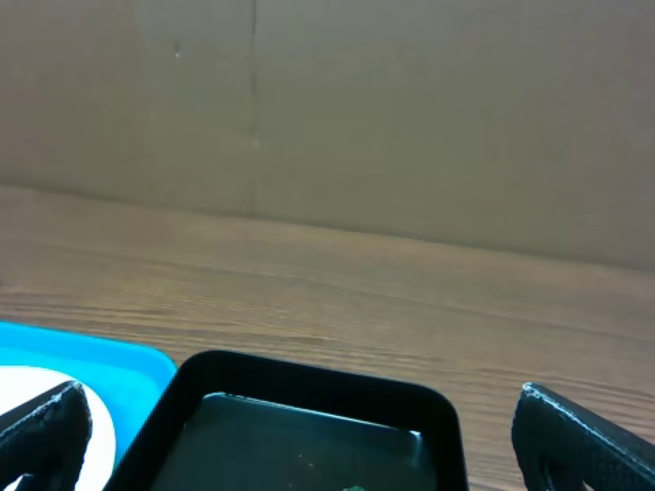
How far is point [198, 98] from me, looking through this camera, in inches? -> I'd say 22.7 in.
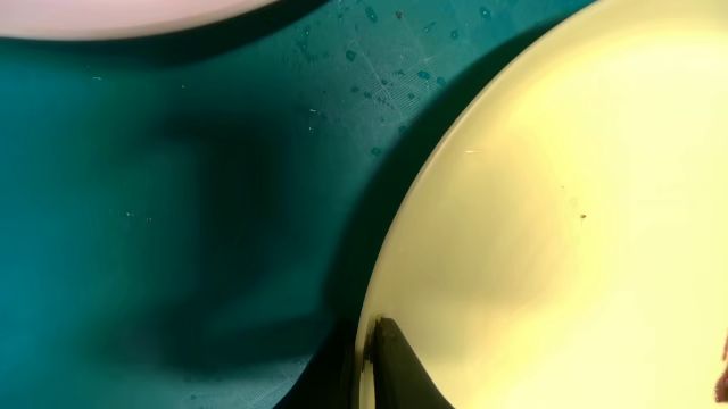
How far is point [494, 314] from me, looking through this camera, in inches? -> I'd say 4.0 in.
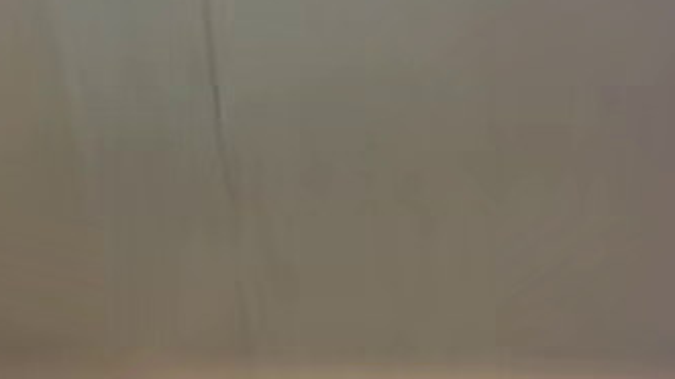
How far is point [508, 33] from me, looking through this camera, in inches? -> I'd say 22.6 in.
